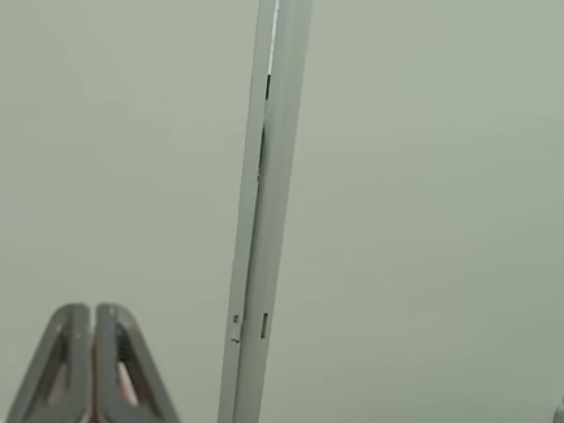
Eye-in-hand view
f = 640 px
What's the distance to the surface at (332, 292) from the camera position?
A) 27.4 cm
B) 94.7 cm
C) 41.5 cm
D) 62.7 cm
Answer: B
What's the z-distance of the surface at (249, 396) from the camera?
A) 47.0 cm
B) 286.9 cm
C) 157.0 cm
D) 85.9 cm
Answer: D
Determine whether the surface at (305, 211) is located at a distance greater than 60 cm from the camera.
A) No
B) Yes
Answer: B
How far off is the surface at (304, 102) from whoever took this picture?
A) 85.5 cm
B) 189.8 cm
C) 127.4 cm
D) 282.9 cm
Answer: A
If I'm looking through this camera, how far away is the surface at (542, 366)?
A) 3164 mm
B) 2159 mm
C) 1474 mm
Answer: C
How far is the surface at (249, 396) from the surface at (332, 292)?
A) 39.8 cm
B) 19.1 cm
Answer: B
